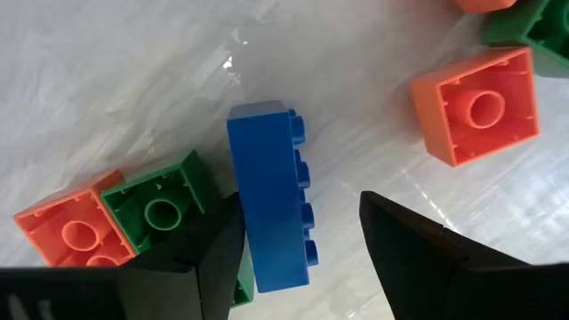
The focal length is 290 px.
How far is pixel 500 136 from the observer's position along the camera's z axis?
0.10 m

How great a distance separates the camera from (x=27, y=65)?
0.10 meters

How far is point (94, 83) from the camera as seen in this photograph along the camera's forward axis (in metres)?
0.11

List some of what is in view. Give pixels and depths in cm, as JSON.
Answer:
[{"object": "long blue block", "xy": [271, 200], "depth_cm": 9.4}]

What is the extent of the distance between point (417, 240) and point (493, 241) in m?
0.10

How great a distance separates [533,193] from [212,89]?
0.15 meters

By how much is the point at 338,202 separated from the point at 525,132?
0.07 m

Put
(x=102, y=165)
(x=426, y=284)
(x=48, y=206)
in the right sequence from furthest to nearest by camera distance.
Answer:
(x=102, y=165)
(x=48, y=206)
(x=426, y=284)

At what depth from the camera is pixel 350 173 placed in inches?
4.96

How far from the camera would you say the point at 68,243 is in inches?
3.96

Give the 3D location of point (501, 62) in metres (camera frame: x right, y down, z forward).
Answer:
(0.072, -0.031, 0.095)

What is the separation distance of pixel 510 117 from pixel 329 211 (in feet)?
0.25

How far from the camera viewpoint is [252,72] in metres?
0.11

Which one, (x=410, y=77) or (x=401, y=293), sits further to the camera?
(x=410, y=77)

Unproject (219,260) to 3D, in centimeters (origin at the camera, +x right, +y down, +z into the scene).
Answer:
(-1.6, 2.6, 7.4)

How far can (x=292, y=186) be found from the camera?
0.09m

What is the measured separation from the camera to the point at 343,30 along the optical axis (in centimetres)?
10.8
